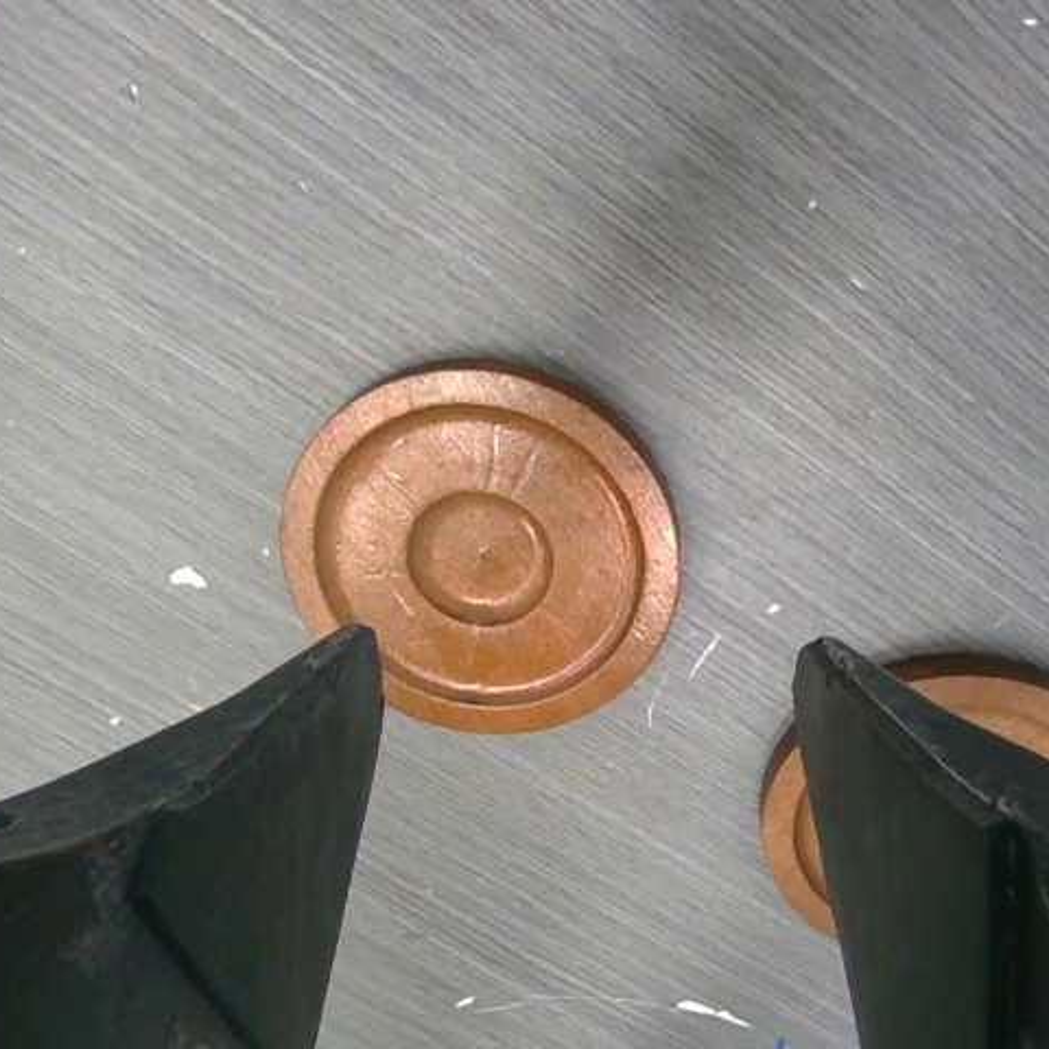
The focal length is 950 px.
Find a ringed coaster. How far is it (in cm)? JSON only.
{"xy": [477, 514], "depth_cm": 25.6}
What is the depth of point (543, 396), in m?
0.235
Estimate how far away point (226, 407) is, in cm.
25.5
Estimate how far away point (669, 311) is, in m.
0.235
